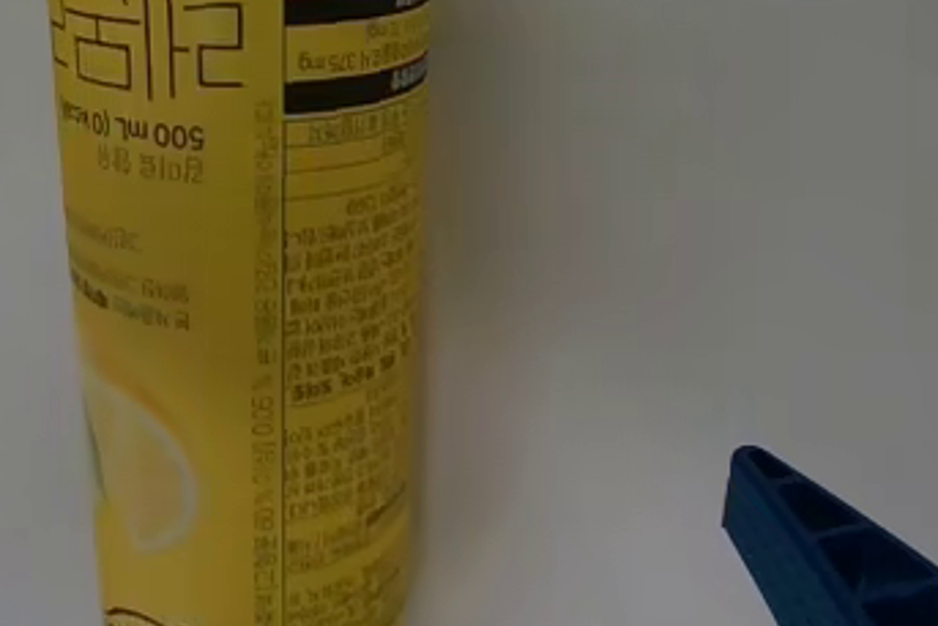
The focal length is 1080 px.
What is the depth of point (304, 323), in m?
0.170
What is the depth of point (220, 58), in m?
0.153
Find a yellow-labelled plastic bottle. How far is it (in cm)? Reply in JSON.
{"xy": [242, 151], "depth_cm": 15.8}
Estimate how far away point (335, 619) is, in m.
0.193
